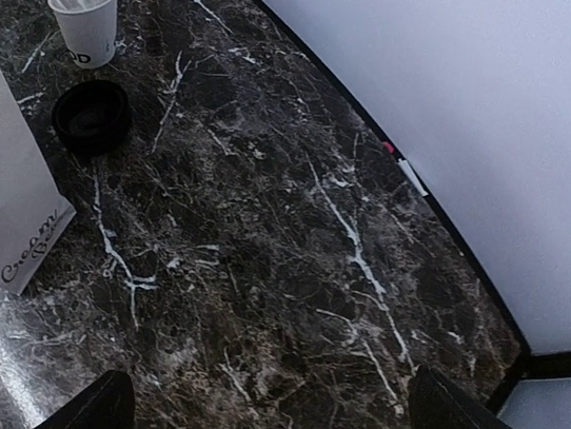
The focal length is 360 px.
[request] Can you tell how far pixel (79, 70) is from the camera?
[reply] 0.401 meters.
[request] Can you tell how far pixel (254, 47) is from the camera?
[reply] 0.492 meters.
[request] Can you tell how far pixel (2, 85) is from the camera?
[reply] 0.154 meters.
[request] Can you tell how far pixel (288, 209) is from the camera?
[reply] 0.413 meters.
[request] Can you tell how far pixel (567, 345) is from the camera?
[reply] 0.405 meters.
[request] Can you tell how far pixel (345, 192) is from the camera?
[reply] 0.444 meters.
